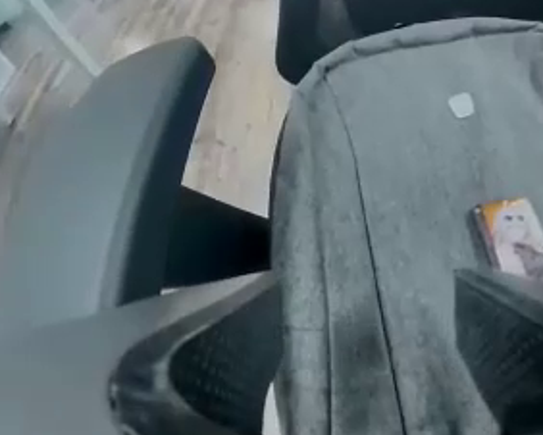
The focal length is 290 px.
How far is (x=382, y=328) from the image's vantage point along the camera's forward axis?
173 millimetres

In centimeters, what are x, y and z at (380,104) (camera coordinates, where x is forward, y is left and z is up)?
(21.7, -8.8, 9.2)

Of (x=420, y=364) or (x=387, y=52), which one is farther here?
(x=387, y=52)

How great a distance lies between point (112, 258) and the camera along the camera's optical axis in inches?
4.03

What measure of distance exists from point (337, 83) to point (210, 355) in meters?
0.22

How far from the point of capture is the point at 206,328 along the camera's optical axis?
84 millimetres

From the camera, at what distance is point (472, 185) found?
0.594 ft

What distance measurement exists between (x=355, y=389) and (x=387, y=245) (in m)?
0.09

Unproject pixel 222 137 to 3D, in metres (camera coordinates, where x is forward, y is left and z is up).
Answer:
(0.967, 0.169, 0.255)

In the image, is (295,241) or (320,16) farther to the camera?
(320,16)

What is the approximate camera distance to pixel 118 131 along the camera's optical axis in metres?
0.12

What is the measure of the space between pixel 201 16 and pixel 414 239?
1.54 metres

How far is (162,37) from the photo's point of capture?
1.30 meters

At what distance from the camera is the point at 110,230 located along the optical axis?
0.11 m

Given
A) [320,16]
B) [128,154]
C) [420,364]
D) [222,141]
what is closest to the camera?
[128,154]

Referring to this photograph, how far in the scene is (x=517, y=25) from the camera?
0.17m

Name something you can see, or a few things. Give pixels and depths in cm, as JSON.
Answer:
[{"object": "grey backpack", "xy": [466, 191], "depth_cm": 18.2}, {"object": "small coloured tag", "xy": [518, 235], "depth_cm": 15.3}]

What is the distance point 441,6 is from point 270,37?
983mm
